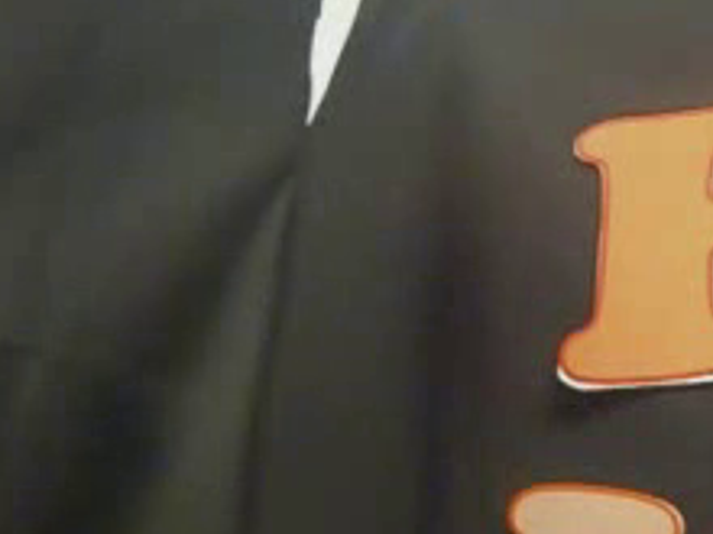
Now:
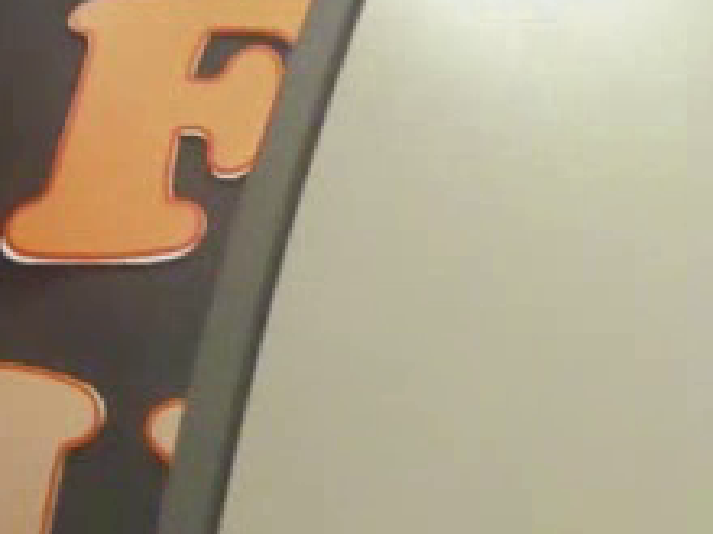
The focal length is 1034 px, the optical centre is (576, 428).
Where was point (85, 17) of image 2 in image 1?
[591, 145]
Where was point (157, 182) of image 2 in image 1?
[702, 302]
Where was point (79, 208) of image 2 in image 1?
[629, 332]
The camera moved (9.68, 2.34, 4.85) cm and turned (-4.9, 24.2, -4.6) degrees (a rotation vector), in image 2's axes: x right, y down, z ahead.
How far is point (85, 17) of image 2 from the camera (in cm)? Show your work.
Match in image 1: (591, 145)
Lens distortion: too large to triangulate
Depth ≈ 76.8 cm
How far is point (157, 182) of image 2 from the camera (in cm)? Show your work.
Match in image 1: (702, 302)
Lens distortion: too large to triangulate
Depth ≈ 73.6 cm
